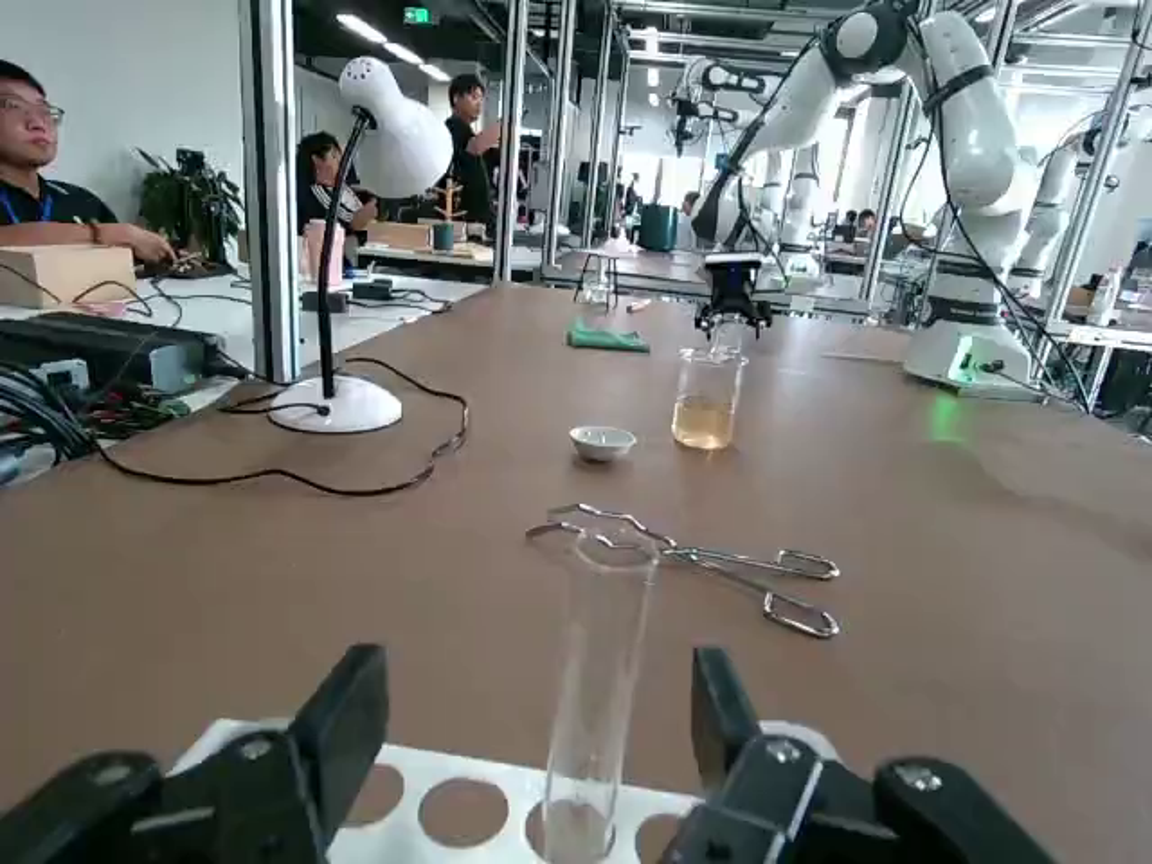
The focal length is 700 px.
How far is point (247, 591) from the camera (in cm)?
43.0
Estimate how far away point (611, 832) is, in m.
0.179
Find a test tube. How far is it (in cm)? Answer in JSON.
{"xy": [614, 562], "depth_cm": 14.5}
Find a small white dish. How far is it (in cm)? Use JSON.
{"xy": [598, 441], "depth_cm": 69.5}
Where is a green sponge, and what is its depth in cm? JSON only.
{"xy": [582, 337], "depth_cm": 125.9}
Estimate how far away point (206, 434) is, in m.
0.674
